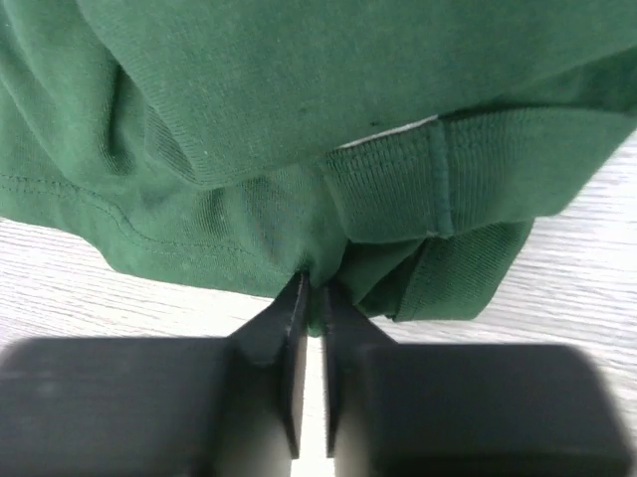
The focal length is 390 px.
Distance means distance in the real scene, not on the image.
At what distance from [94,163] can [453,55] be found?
0.121 metres

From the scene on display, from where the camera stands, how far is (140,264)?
163 millimetres

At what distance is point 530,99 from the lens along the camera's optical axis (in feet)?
0.260

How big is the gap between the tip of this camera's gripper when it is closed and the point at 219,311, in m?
0.056

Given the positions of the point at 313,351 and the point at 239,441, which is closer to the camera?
the point at 239,441

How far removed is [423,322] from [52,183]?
15.9 centimetres

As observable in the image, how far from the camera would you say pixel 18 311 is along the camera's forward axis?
0.251 m

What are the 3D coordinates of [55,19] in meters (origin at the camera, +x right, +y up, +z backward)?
(-0.073, 0.060, -0.106)

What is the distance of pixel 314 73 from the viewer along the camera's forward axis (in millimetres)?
72

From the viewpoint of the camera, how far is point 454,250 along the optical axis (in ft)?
0.374

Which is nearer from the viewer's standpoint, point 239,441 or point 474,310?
point 239,441

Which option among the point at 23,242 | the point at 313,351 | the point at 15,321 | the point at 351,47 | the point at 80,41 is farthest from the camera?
the point at 15,321

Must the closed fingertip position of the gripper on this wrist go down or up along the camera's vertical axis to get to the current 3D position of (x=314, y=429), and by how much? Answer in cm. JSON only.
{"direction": "down", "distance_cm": 7.6}

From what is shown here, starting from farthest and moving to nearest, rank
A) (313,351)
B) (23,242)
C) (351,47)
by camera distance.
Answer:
(23,242), (313,351), (351,47)

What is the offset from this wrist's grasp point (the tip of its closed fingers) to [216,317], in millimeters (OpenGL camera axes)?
(-46, -19, -34)

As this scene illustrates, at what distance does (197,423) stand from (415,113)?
0.212ft

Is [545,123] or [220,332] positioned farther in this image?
[220,332]

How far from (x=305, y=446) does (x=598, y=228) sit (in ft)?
0.542

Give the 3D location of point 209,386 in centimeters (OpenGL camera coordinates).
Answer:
(-1.1, -1.4, -3.8)

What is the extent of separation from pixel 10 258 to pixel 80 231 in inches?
3.81

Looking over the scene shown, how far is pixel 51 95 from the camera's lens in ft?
0.406

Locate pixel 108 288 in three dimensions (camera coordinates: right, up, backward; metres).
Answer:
(-0.112, -0.027, -0.205)

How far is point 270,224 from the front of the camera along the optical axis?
12.9 centimetres

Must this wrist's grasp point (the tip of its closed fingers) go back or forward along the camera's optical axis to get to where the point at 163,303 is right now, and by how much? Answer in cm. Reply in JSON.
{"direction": "forward", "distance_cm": 4.4}

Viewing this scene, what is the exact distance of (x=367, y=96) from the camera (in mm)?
73

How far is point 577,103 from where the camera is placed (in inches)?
3.35
